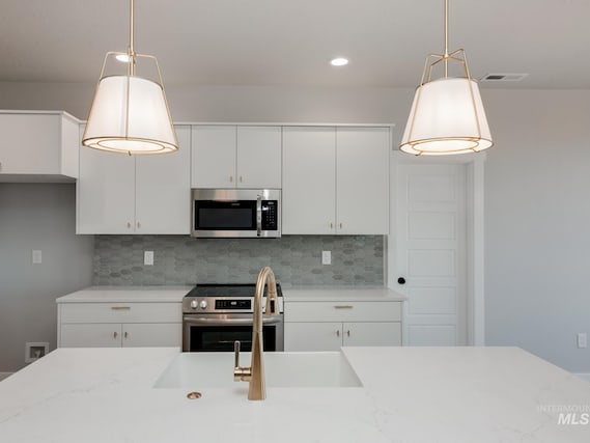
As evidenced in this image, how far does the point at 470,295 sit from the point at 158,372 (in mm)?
3071

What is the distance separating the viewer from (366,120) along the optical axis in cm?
366

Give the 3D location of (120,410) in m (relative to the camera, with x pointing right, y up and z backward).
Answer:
(-0.49, -0.54, -1.16)

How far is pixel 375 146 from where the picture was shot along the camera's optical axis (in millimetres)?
3378

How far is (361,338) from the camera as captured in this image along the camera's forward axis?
3127mm

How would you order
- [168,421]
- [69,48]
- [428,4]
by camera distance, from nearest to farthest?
1. [168,421]
2. [428,4]
3. [69,48]

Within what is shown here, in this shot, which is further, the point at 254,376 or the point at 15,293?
the point at 15,293

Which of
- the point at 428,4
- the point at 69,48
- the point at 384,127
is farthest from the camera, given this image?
the point at 384,127

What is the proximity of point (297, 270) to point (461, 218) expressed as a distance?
1.58 m

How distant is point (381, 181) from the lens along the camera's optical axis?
337 centimetres

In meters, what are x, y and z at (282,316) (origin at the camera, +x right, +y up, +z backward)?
(-0.09, -0.71, -3.06)

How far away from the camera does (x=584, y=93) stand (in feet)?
12.3

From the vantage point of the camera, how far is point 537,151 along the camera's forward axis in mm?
3750

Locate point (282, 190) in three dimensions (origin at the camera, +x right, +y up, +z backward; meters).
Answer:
(-0.10, 0.25, -3.31)

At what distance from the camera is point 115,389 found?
130 centimetres

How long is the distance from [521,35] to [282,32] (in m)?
1.52

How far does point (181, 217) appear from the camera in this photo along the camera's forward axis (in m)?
3.27

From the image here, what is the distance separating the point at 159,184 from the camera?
10.7ft

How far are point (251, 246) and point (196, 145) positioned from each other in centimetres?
97

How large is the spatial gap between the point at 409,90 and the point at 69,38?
2678 mm

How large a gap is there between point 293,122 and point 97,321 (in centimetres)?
215

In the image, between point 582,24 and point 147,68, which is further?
point 147,68

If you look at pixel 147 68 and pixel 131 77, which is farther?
pixel 147 68
